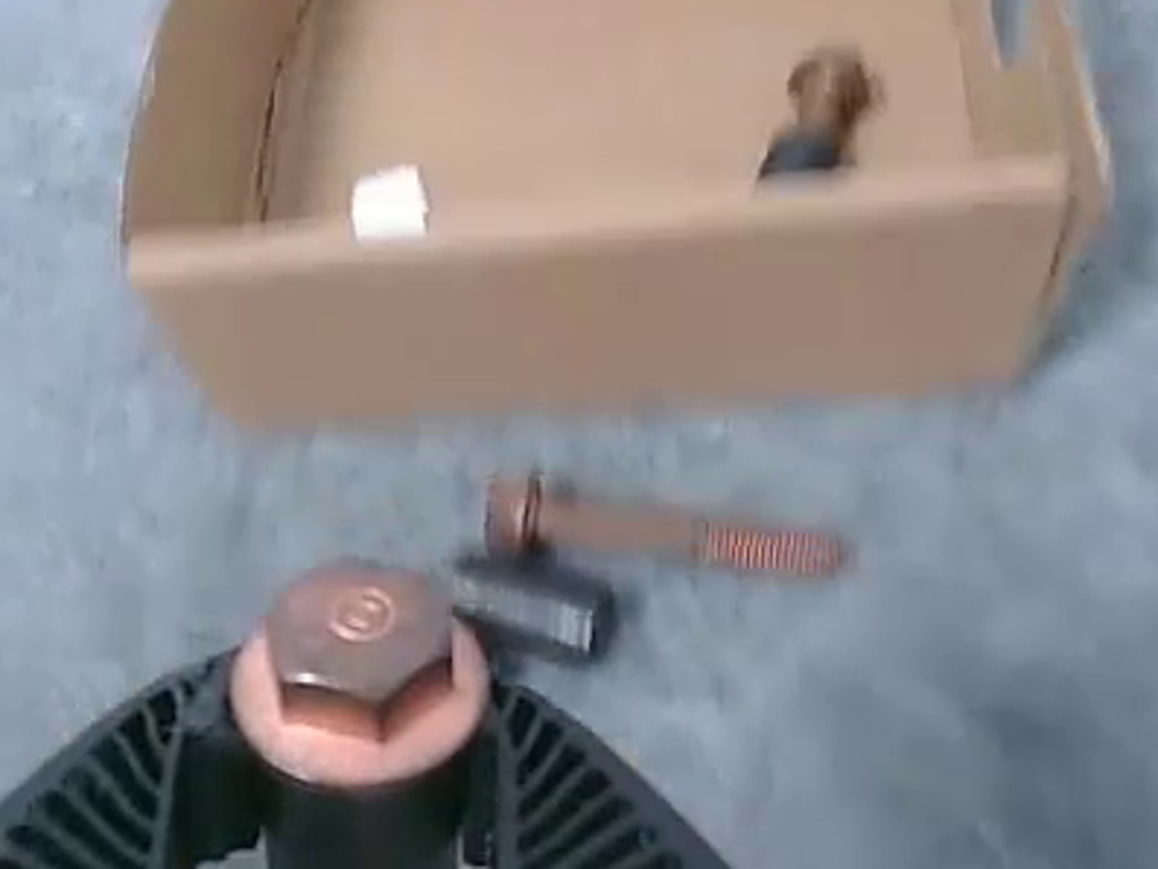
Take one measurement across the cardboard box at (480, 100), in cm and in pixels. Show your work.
Real size ≈ 20.1 cm
Edge pixels: (144, 100), (1089, 100)
Size in the image = 1089 − 144 = 945 px
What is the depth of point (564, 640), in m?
0.272
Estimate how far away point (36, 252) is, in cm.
37.9
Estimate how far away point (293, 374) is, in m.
0.302
